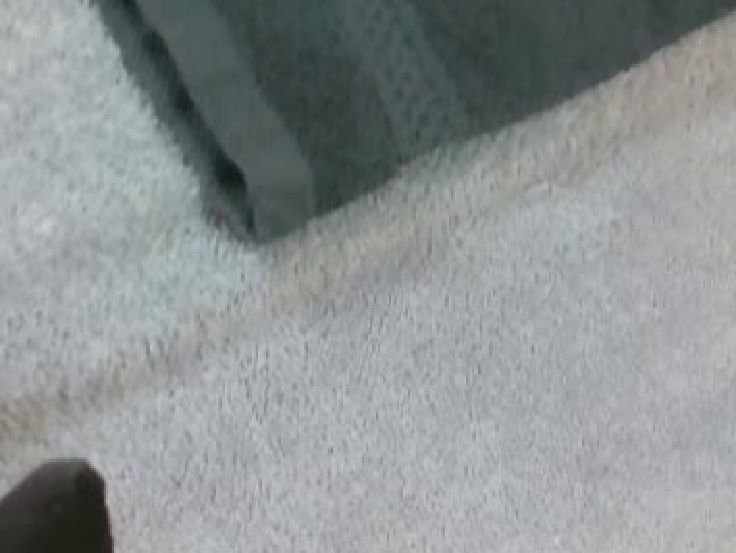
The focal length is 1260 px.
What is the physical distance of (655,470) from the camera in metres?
0.371

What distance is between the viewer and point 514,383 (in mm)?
348

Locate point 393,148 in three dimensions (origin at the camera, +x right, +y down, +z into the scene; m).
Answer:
(0.007, -0.033, 0.326)

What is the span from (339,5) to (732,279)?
158 millimetres

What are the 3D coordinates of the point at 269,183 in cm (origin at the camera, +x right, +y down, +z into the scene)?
(-2.4, -2.3, 31.1)

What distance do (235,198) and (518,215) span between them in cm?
8.8

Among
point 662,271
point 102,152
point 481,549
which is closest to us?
point 102,152

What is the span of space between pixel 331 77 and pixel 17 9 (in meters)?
0.078

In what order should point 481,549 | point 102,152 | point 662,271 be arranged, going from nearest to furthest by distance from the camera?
point 102,152 → point 481,549 → point 662,271

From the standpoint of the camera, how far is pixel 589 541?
355 millimetres

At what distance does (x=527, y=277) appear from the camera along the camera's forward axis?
0.355 meters

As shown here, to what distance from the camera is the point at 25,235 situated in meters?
0.284

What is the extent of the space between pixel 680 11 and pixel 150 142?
178 millimetres

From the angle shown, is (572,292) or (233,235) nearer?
(233,235)

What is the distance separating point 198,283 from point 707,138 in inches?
7.16

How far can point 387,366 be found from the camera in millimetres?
328

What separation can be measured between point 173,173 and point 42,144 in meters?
0.032

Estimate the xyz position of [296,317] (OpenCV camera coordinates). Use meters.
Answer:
(-0.018, 0.010, 0.316)

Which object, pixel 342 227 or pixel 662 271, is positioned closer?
pixel 342 227

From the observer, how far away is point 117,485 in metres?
0.288

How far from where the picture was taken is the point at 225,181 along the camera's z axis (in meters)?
0.309

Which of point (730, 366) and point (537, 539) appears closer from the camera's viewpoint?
point (537, 539)

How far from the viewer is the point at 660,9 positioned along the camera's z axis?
0.381m
